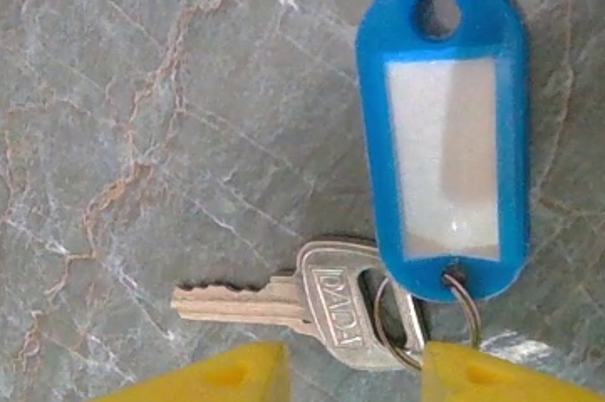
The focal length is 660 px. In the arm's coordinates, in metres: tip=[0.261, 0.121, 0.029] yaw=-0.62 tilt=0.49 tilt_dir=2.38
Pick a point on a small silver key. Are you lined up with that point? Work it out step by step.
Small silver key: pixel (320, 302)
Where the gripper would land: (397, 316)
Gap right in the picture ≈ -0.014 m
Gap up in the picture ≈ -0.001 m
Picture right, in the arm's axes = (cos(yaw), sin(yaw)) = (cos(-0.62), sin(-0.62)) = (0.814, -0.581)
Picture up, in the arm's axes = (-sin(yaw), cos(yaw)) = (0.581, 0.814)
Move = gap right * picture right + gap up * picture up = -0.014 * (0.814, -0.581) + (-0.001) * (0.581, 0.814) = (-0.012, 0.007) m
Goal = tip + move = (0.261, 0.121) + (-0.012, 0.007) = (0.249, 0.128) m
Distance to move = sqrt((-0.012)^2 + 0.007^2) = 0.014 m
Lined up (within 0.02 m)? 0.014 < 0.02, so yes
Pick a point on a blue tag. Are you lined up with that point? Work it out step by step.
Blue tag: pixel (443, 79)
Where the gripper would land: (397, 316)
Gap right in the picture ≈ 0.006 m
Gap up in the picture ≈ 0.041 m
Picture right, in the arm's axes = (cos(yaw), sin(yaw)) = (cos(-0.62), sin(-0.62)) = (0.814, -0.581)
Picture up, in the arm's axes = (-sin(yaw), cos(yaw)) = (0.581, 0.814)
Move = gap right * picture right + gap up * picture up = 0.006 * (0.814, -0.581) + 0.041 * (0.581, 0.814) = (0.029, 0.030) m
Goal = tip + move = (0.261, 0.121) + (0.029, 0.030) = (0.290, 0.151) m
Distance to move = sqrt(0.029^2 + 0.030^2) = 0.042 m
Lined up (within 0.02 m)? 0.042 >= 0.02, so no
